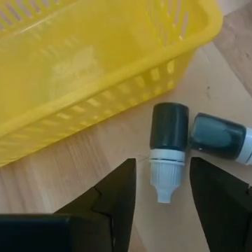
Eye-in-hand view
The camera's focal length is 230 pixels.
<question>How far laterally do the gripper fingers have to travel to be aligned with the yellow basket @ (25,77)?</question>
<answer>9.1 centimeters left</answer>
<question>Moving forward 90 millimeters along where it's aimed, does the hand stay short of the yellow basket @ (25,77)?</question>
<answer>No</answer>
